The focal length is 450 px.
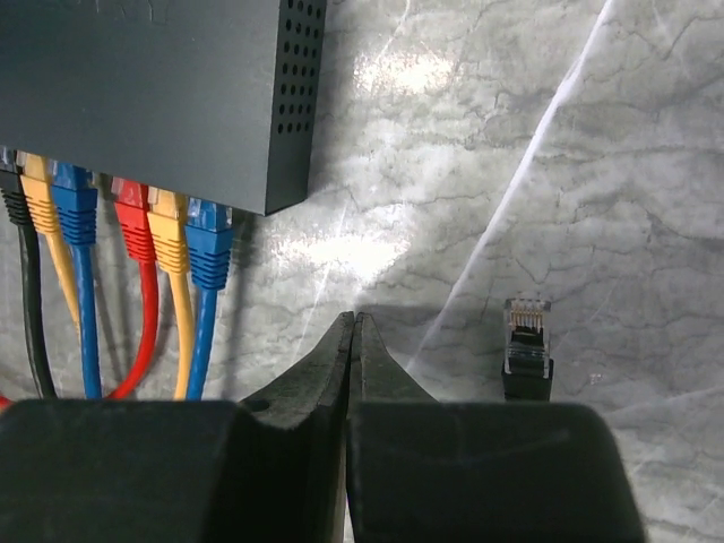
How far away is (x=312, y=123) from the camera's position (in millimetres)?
134

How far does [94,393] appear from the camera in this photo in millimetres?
191

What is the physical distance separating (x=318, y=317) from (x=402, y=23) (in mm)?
96

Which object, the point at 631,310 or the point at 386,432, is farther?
the point at 631,310

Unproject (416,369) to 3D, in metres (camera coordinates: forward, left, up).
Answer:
(0.152, -0.016, -0.034)

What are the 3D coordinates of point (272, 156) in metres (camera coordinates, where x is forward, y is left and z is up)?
(0.118, 0.026, 0.030)

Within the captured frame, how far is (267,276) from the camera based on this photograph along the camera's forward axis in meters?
0.160

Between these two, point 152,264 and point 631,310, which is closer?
point 631,310

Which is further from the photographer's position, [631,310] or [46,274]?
[46,274]

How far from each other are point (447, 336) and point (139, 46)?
0.400 feet

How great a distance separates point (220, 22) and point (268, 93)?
0.068ft

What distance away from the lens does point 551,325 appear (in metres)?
0.130

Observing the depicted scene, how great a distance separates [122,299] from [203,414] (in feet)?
0.604

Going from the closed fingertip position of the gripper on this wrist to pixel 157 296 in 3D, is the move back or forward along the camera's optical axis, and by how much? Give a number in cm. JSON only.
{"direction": "forward", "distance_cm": 2.6}

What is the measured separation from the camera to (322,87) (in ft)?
0.430

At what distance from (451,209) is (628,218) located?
0.151 ft

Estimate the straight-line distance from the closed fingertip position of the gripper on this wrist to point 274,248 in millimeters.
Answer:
39

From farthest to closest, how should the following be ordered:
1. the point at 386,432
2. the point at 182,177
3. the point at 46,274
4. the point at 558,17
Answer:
the point at 46,274
the point at 182,177
the point at 558,17
the point at 386,432

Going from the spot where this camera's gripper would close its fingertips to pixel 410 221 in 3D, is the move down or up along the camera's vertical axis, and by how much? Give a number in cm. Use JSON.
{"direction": "up", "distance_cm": 3.3}

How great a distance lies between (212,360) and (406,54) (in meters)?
0.138

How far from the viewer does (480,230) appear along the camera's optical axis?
12.9cm

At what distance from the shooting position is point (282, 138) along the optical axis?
12.0 centimetres

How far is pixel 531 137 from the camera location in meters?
0.116

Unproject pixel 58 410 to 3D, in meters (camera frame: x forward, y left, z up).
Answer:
(0.034, 0.024, -0.011)

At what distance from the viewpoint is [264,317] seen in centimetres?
16.7

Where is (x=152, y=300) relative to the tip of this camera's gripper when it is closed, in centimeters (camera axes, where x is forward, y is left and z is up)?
(2.4, 8.0, 0.6)

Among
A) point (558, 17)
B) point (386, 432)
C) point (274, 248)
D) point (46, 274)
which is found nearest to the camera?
point (386, 432)
